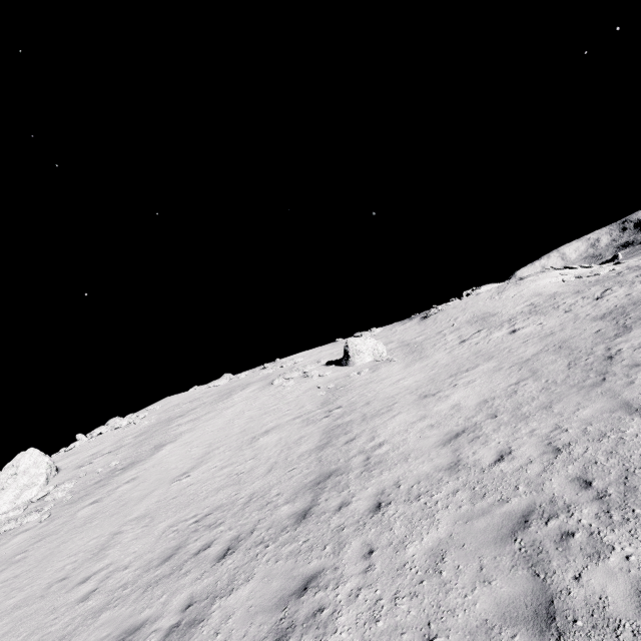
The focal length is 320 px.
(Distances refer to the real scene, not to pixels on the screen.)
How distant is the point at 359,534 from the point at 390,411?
7.29 metres

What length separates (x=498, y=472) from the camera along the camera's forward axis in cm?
707

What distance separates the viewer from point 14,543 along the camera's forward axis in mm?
14070

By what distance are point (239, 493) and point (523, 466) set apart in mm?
9006

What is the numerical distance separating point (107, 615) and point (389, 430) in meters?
9.20

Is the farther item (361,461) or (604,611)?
(361,461)

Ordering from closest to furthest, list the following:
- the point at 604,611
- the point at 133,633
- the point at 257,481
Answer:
the point at 604,611 → the point at 133,633 → the point at 257,481

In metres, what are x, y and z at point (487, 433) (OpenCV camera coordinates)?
(4.65, 3.14, 8.95)

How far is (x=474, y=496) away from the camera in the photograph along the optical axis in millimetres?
6625

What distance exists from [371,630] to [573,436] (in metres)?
5.85

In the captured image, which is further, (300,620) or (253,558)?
(253,558)

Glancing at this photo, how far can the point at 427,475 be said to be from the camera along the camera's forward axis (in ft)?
26.5

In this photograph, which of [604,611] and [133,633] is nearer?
[604,611]

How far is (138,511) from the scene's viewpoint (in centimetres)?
1286

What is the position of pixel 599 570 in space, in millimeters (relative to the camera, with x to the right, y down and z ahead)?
(3604, 3228, 4141)

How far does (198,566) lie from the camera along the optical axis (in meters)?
8.08

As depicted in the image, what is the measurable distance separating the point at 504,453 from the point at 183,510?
10.8m

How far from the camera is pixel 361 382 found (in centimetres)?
2003

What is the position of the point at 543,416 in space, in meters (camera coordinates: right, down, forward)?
(5.99, 2.57, 8.62)

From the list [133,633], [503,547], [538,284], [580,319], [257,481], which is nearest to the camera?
[503,547]

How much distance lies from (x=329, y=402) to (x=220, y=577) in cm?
1128

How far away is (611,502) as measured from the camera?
200 inches

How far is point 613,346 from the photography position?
11.3 meters
